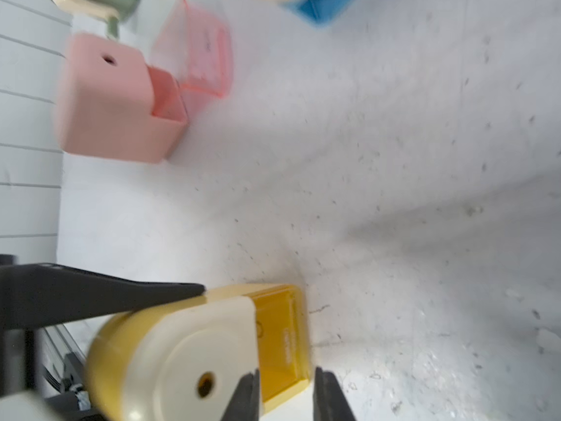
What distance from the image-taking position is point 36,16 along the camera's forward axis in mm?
563

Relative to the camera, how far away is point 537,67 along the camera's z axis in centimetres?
10.4

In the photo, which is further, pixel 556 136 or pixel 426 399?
pixel 426 399

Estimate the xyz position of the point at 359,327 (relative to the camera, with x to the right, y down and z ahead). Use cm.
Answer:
(3.5, 4.9, 14.9)

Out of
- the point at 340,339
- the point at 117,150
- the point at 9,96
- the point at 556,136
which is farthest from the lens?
the point at 9,96

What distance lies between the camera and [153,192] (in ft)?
0.987

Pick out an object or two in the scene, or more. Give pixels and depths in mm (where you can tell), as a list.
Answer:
- see-through yellow tray (280, 340)
- yellow pencil sharpener (175, 366): 116 mm
- pink tray (198, 49): 207 mm

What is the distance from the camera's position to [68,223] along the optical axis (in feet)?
1.670

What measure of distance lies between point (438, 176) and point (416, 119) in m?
0.024

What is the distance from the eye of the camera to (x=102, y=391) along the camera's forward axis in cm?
13.0

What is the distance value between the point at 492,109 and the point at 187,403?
5.62 inches

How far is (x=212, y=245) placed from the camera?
232 mm

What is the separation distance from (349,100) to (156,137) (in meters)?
0.160

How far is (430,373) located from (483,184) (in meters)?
0.069

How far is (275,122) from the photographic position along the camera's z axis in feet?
0.623

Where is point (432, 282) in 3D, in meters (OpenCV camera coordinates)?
(0.059, 0.026, 0.127)

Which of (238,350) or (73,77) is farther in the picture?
(73,77)

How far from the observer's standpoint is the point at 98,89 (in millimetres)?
206
